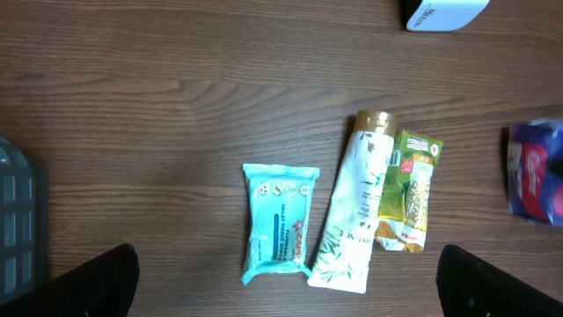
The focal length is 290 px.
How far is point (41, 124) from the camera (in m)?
0.310
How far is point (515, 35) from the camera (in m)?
0.409
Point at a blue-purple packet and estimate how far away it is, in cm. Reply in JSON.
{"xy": [534, 165], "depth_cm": 34.1}
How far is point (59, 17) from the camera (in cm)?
32.2
